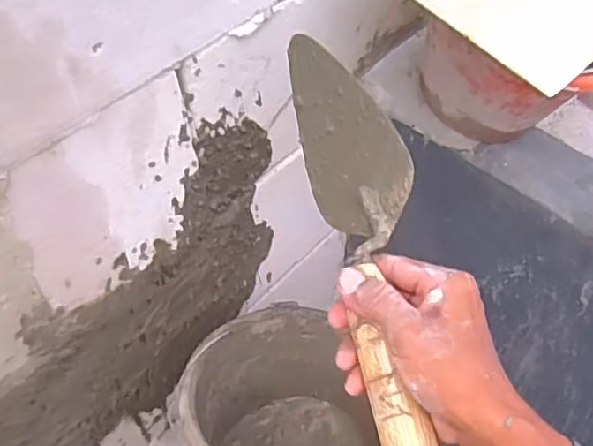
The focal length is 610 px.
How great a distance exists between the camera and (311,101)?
469 millimetres

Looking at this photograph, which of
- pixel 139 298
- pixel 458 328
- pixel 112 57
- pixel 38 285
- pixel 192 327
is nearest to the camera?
pixel 458 328

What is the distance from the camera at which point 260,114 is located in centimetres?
62.9

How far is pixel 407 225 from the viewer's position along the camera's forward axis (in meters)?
0.846

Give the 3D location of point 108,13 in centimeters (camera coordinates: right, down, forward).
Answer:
(-12.4, -13.9, 43.4)

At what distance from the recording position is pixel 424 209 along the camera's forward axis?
0.810 meters

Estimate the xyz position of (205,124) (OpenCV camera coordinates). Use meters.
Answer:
(-0.081, -0.088, 0.573)

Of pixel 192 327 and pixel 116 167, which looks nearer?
pixel 116 167

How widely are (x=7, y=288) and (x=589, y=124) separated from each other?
0.775 meters

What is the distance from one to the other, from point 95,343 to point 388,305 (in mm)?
358

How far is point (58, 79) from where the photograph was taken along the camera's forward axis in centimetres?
43.0

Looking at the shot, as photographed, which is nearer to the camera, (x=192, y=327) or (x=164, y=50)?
(x=164, y=50)

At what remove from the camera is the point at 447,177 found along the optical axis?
0.754m

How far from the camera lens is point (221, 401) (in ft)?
2.304

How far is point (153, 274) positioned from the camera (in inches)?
24.29

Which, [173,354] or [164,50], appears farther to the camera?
[173,354]

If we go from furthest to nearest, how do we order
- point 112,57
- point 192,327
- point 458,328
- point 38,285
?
1. point 192,327
2. point 38,285
3. point 112,57
4. point 458,328

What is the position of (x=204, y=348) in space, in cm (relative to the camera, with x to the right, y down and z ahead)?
(-9.6, 13.4, 65.4)

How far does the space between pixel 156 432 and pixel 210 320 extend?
0.185 metres

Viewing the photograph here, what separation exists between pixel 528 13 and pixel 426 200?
30.0 cm

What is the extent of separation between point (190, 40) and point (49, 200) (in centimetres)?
16.2

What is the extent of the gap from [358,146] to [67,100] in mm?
202

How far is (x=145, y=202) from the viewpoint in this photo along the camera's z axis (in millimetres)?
558
